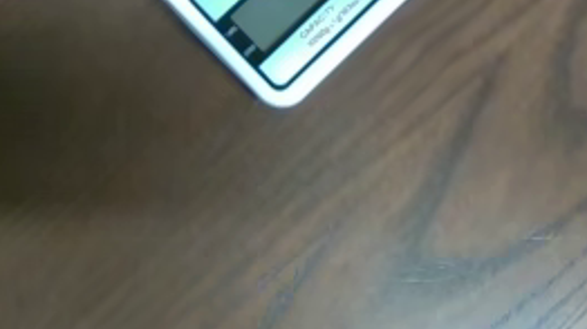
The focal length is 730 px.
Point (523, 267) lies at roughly 309mm from the camera.
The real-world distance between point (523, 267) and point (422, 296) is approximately 46mm.
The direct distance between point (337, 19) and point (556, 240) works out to 134mm.
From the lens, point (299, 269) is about 308mm away.
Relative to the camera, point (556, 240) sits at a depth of 311mm.
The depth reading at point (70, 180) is 312mm.
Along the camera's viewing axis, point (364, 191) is 313mm out.
